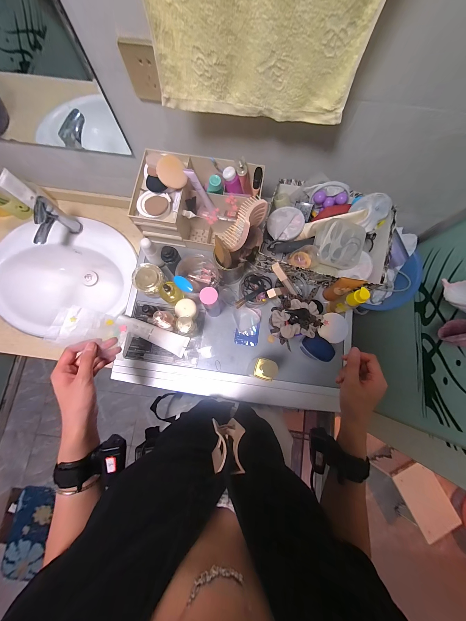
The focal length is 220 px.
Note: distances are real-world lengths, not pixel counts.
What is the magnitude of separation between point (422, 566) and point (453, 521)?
1.140 ft

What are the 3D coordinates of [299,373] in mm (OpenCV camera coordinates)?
(166, 157, 545)

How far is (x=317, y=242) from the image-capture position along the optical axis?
0.504 m

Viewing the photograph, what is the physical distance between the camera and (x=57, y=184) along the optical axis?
2.712 feet

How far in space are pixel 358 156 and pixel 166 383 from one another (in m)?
0.766

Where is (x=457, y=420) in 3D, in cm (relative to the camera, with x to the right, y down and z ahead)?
(65.3, 31.9, 63.8)

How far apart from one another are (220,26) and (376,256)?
515mm

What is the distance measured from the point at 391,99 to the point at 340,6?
253 mm

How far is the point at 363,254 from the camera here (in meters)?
0.530

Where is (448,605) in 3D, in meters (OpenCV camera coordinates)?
(1.016, 1.393, 1.033)

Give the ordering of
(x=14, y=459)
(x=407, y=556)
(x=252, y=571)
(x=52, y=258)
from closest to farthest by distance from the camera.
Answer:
(x=252, y=571)
(x=52, y=258)
(x=407, y=556)
(x=14, y=459)

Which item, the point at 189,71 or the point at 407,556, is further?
the point at 407,556

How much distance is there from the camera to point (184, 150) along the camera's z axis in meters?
0.611

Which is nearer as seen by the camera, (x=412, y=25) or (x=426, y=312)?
(x=412, y=25)

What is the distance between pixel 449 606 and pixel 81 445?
1862 mm

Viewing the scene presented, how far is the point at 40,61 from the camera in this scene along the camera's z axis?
1317 mm

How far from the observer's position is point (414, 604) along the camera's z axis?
1.060m

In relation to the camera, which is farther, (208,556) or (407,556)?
(407,556)

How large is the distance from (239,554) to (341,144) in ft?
2.479

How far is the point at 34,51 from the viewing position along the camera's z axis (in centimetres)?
127.9

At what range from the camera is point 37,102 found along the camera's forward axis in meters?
1.015

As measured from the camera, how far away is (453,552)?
3.732ft

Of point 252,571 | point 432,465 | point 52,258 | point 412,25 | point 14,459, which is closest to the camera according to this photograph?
point 252,571
